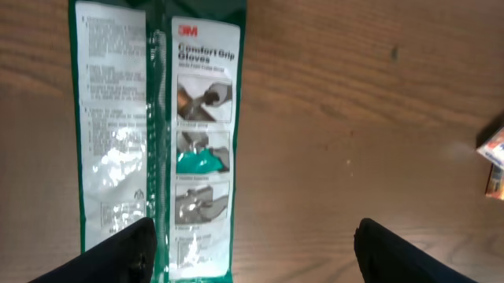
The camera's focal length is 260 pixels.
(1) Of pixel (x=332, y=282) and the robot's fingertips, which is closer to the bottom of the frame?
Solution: pixel (x=332, y=282)
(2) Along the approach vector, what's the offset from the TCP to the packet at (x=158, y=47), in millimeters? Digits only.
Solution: 148
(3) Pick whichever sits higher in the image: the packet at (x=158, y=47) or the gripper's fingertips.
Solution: the packet at (x=158, y=47)
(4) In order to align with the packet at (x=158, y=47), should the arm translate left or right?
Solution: left
